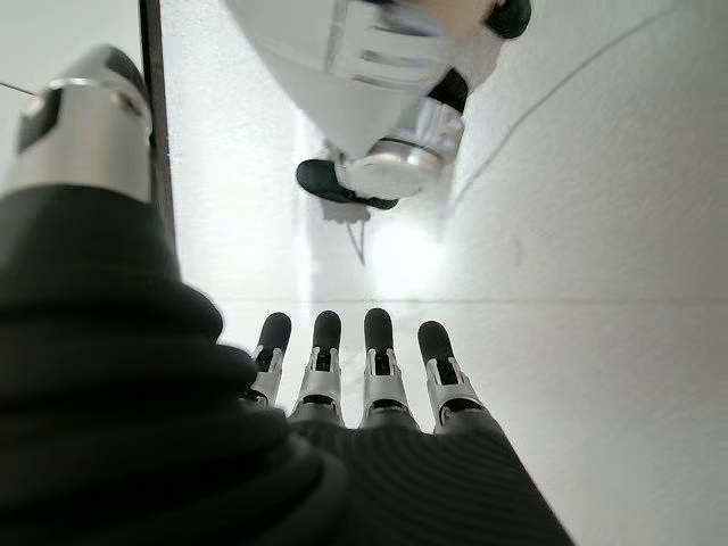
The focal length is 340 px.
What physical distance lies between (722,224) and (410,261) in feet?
1.571

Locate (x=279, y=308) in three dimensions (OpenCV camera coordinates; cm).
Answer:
(-10.2, 6.2, 61.1)

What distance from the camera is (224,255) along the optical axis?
2.002 ft

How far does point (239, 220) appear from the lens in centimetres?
59.7

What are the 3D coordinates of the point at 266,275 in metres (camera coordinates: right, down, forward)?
(-0.124, 0.003, 0.607)

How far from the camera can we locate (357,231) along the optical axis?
57.8 centimetres

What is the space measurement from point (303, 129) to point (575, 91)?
420 millimetres

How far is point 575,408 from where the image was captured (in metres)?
0.569

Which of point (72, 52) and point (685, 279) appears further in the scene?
point (685, 279)

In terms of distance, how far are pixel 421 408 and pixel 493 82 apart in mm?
549

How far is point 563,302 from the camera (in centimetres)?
55.2

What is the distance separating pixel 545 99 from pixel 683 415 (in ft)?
1.851

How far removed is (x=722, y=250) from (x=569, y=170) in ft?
0.892

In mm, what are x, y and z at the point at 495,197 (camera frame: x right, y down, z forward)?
(256, -123, 544)

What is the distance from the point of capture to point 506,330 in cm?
56.8

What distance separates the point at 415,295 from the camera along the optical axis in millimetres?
580

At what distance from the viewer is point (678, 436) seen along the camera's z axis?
1.811ft

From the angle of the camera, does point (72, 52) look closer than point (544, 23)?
Yes

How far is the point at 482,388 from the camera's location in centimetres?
58.5

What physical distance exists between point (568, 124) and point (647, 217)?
19.0 cm
